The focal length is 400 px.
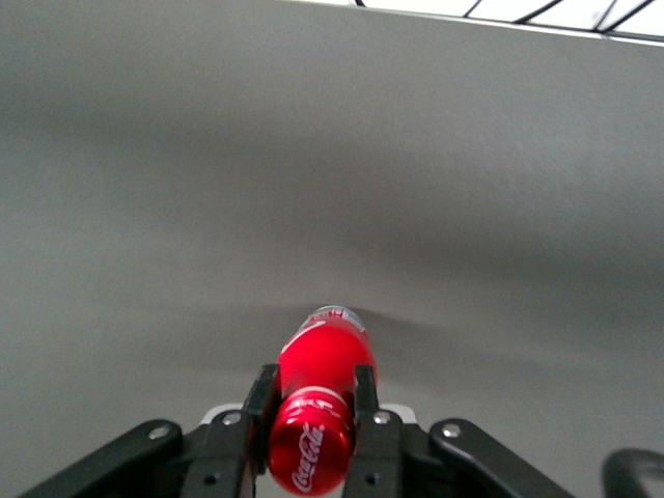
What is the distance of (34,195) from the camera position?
32.8 cm

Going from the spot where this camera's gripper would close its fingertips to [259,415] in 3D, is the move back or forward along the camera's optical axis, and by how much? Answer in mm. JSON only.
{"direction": "back", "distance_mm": 36}

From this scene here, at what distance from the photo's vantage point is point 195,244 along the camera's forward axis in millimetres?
327

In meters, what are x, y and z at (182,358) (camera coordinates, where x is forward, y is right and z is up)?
(0.331, -0.129, -0.091)

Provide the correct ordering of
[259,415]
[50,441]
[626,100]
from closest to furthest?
[259,415] → [626,100] → [50,441]

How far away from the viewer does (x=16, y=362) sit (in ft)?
1.10

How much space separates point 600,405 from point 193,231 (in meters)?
0.36

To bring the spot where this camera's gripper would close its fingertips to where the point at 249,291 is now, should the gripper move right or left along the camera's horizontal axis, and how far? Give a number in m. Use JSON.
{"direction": "left", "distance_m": 0.062}

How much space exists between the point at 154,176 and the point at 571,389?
0.39 meters

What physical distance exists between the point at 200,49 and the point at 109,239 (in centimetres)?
17.2

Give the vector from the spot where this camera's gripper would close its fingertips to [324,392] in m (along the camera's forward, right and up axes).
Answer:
(-0.020, 0.006, 0.005)

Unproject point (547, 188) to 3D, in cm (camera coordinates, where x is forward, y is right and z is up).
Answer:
(32.0, 17.0, 4.9)

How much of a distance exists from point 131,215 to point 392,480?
1.040 feet

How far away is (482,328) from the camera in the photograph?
326mm

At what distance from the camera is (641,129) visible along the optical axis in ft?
1.04

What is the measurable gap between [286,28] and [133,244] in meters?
0.21

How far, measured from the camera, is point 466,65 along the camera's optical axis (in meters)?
0.32

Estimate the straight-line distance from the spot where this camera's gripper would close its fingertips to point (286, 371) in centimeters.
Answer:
1.3

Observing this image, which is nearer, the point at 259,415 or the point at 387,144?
the point at 259,415

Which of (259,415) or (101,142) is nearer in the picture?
(259,415)

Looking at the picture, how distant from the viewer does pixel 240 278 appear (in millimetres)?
328

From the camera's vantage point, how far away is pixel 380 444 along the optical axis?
0.10 meters

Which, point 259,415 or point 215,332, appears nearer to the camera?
point 259,415

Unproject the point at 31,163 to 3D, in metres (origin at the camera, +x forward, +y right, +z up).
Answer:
(0.327, -0.252, 0.071)

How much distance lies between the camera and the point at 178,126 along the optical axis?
0.32 meters

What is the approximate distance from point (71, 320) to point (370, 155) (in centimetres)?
28.4

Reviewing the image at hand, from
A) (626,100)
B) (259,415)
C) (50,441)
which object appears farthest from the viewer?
(50,441)
